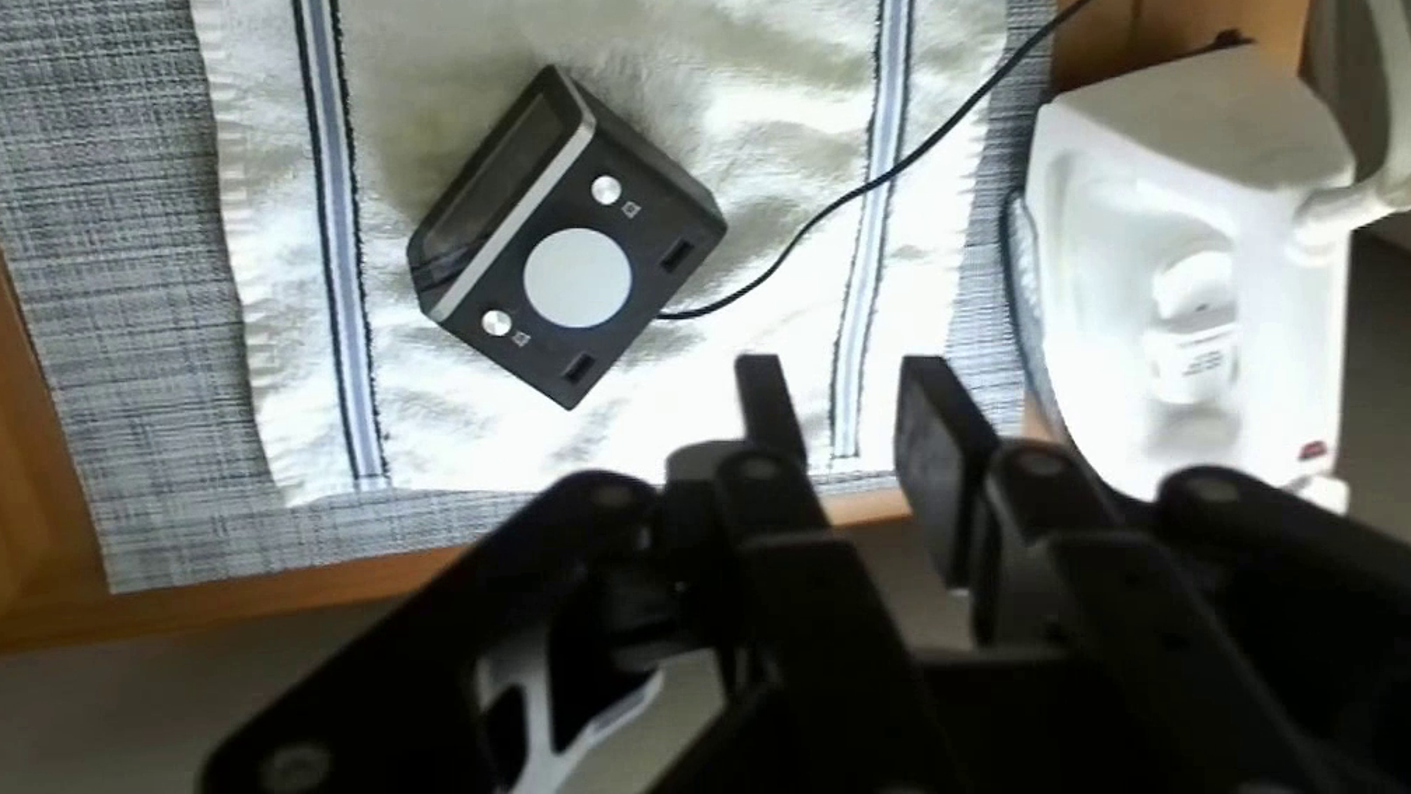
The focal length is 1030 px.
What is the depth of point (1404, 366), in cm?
67.3
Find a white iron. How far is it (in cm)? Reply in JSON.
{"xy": [1189, 275], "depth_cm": 42.1}
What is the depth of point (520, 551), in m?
0.11
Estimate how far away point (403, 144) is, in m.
0.42
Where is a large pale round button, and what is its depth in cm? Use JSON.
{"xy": [578, 279], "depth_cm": 38.7}
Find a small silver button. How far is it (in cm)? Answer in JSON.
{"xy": [608, 189], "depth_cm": 37.3}
